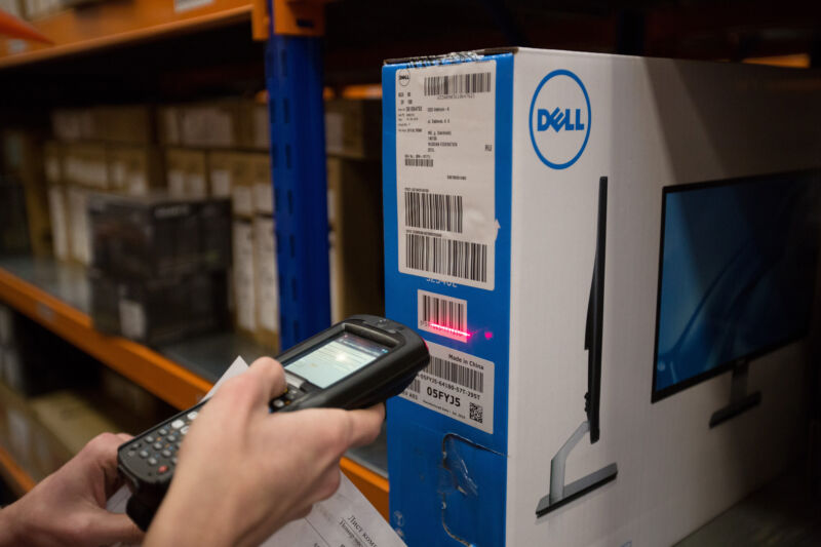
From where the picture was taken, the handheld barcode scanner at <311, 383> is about 616 millimetres away.
